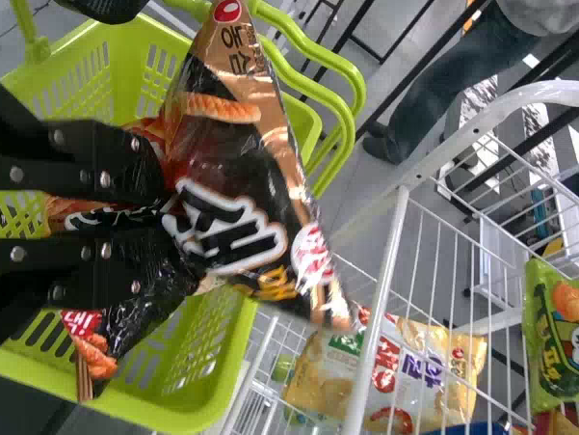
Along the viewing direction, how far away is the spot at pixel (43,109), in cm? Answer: 33.9 cm.
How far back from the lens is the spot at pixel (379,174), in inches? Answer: 77.2 in.
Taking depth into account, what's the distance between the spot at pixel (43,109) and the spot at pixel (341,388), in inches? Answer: 18.1 in.
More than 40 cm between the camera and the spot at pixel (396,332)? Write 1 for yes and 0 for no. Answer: 1
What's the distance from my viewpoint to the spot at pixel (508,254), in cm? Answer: 201.9 cm.
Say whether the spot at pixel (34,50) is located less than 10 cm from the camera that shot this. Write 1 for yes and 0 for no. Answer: 0
